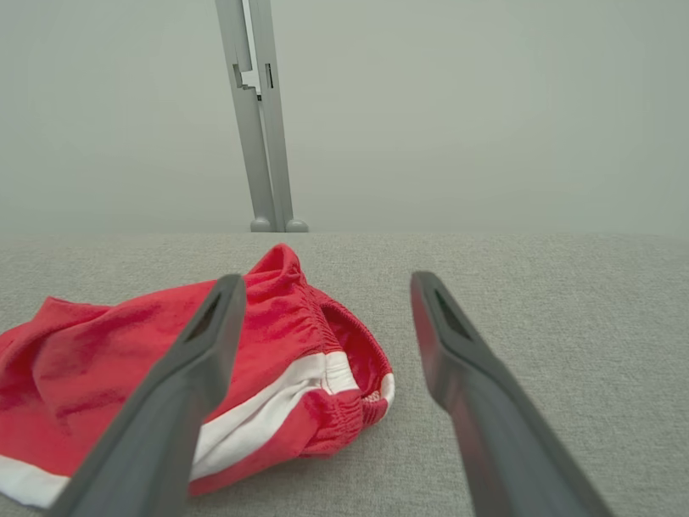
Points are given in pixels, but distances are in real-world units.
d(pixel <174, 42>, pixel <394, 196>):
0.426 meters
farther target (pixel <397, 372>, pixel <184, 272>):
pixel <184, 272>
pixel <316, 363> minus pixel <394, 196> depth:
-0.507 meters
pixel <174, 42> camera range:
0.617 meters
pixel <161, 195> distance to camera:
0.756 meters
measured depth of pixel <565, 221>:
0.704 meters
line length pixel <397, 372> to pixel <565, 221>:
0.559 meters
